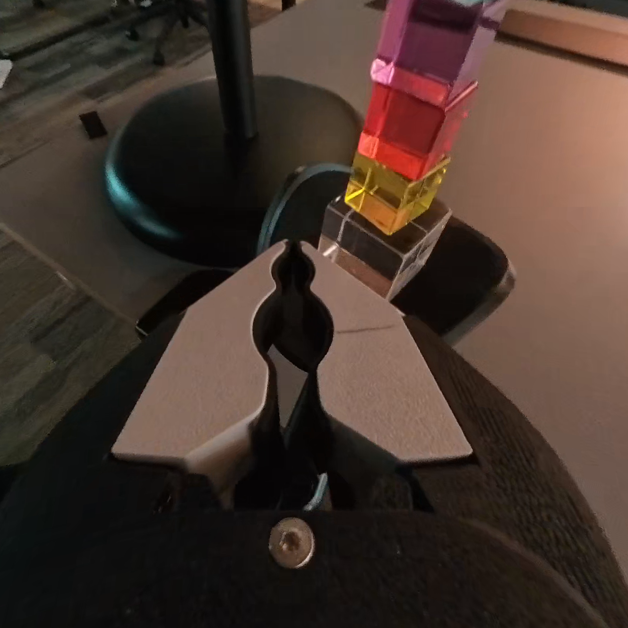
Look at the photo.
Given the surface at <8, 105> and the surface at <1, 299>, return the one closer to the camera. surface at <1, 299>
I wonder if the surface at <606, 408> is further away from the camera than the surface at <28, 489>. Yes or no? Yes.
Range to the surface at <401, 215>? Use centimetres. 13.7
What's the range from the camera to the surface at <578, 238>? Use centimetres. 31.0
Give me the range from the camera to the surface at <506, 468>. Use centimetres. 6.7
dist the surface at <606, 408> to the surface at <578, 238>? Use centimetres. 14.1
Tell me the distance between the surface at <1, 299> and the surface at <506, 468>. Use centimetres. 156.1
